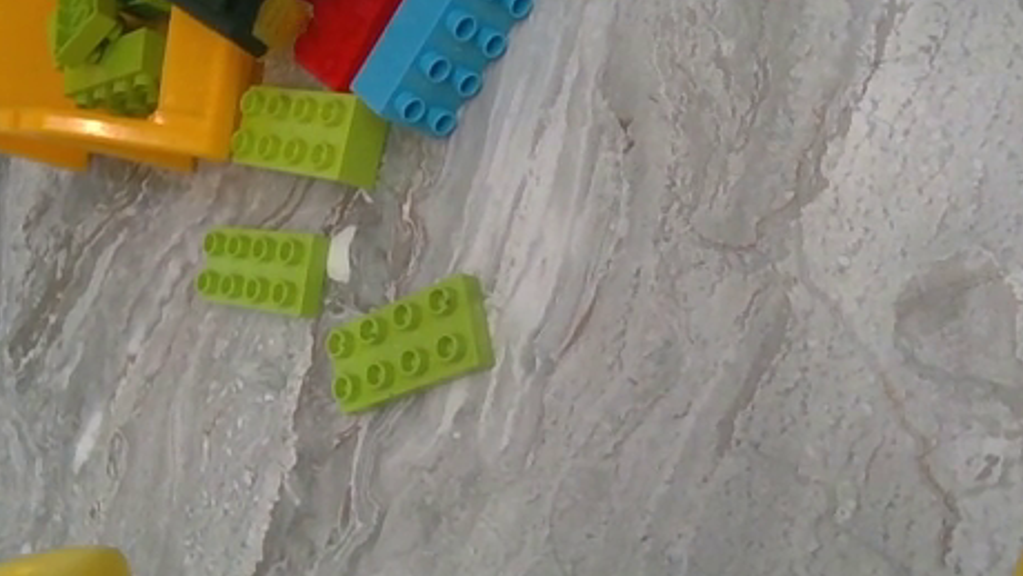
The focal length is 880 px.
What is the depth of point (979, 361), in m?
0.209
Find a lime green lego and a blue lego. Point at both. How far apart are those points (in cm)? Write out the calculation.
Lime green lego: at (423, 341), depth ≈ 29.2 cm
Blue lego: at (448, 30), depth ≈ 28.3 cm
Gap across the image ≈ 10.2 cm
Depth gap = 29.2 - 28.3 = 0.9 cm
Total distance = sqrt(gap across the image^2 + depth gap^2) = sqrt(10.2^2 + 0.9^2) = 10.2 cm
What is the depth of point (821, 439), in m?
0.226
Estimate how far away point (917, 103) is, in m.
0.225
